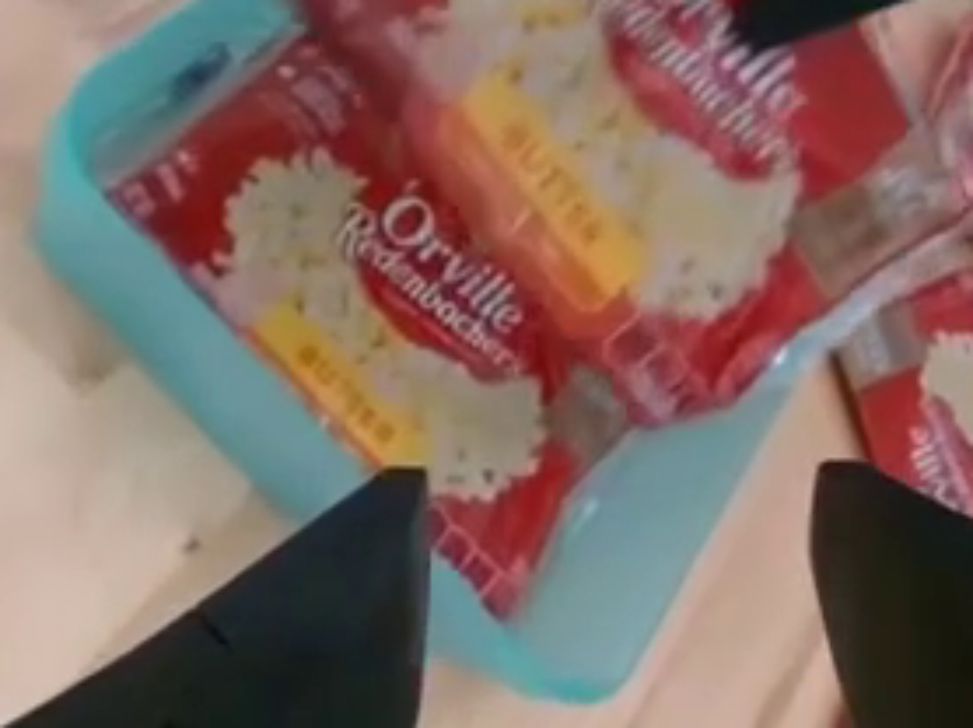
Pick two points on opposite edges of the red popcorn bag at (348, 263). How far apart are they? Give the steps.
Real span ≈ 15.6 cm
Edge pixels: (193, 95), (568, 502)
Span in pixels = √((568 - 193)² + (502 - 95)²) = 553 px
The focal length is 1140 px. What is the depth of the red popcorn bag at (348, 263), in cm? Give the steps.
Depth = focal length · real span / span in pixels = 1140 · 15.6 / 553 = 32.2 cm
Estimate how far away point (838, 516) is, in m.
0.096
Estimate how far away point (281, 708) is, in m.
0.061
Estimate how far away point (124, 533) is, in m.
0.276
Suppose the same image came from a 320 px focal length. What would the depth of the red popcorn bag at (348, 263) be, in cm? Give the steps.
Depth = focal length · real span / span in pixels = 320 · 15.6 / 553 = 9.0 cm
